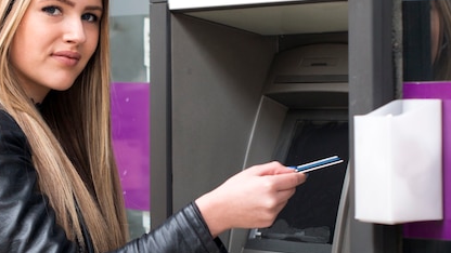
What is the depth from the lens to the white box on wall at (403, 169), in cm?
192.2
